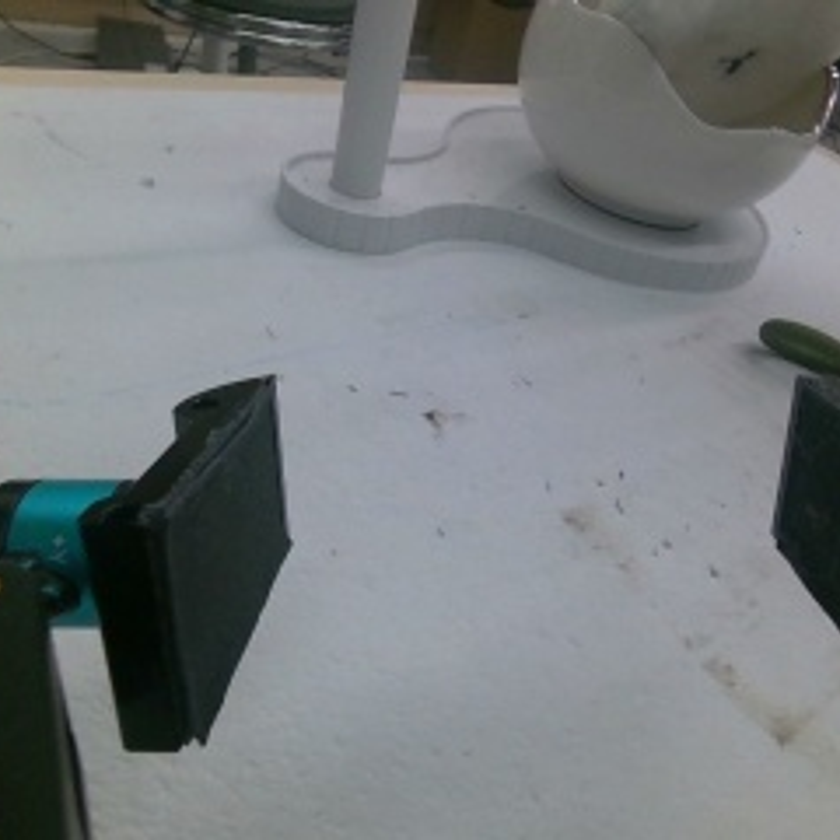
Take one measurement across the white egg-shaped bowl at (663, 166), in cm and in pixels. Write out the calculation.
Actual size ~ 12.3 cm
Edge pixels: (519, 84), (798, 164)
Apparent size = sqrt((798 - 519)**2 + (164 - 84)**2) = 290 px
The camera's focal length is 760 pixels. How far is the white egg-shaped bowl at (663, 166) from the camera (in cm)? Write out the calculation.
Distance = focal length * actual size / apparent size = 760 * 12.3 / 290 = 32.2 cm
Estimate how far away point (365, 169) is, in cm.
29.0
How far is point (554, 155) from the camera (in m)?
0.34
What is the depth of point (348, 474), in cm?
19.9
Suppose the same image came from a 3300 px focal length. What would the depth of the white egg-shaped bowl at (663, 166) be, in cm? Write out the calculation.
Distance = focal length * actual size / apparent size = 3300 * 12.3 / 290 = 140.0 cm
